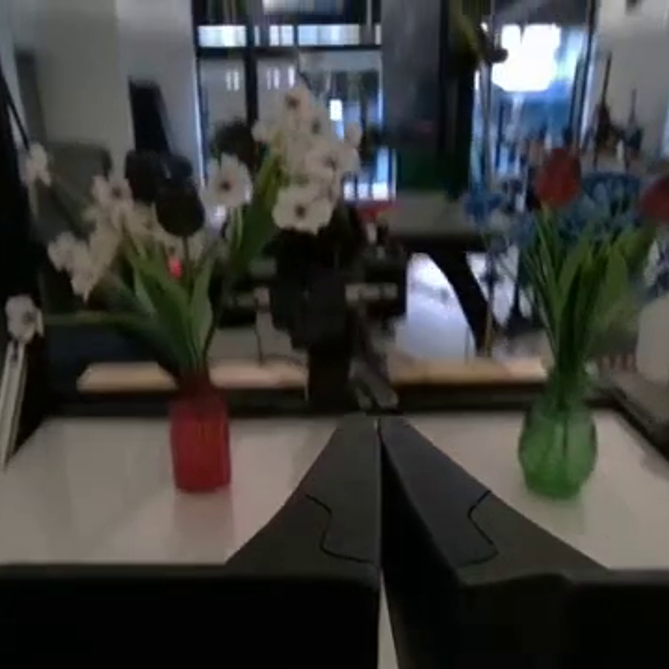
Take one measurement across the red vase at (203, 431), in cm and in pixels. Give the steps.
Physical span ≈ 5.8 cm
Opposite edges: (169, 433), (229, 430)
Span in pixels = √((229 − 169)² + (433 − 430)²) = 60 px
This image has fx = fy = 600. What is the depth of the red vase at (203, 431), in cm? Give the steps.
Depth = focal length × physical span ÷ span in pixels = 600 × 5.8 ÷ 60 = 58.0 cm
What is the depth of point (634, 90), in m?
4.917
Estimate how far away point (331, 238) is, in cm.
57.2
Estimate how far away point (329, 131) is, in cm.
48.7
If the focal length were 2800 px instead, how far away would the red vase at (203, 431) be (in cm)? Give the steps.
Depth = focal length × physical span ÷ span in pixels = 2800 × 5.8 ÷ 60 = 270.7 cm
